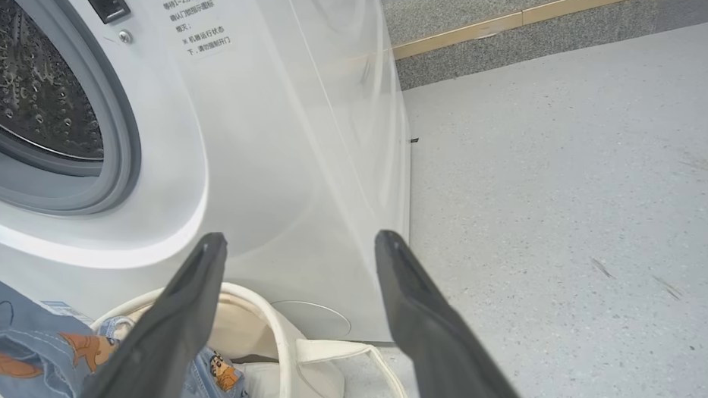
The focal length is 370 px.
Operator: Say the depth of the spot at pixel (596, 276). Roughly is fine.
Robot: Around 53 centimetres.
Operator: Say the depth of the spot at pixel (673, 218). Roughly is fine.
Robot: Around 55 centimetres.
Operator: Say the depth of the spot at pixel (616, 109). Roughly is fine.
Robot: Around 73 centimetres.
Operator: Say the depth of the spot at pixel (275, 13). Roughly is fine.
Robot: Around 21 centimetres.
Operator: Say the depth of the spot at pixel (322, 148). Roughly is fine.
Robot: Around 27 centimetres.
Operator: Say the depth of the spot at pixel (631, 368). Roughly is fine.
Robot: Around 44 centimetres.
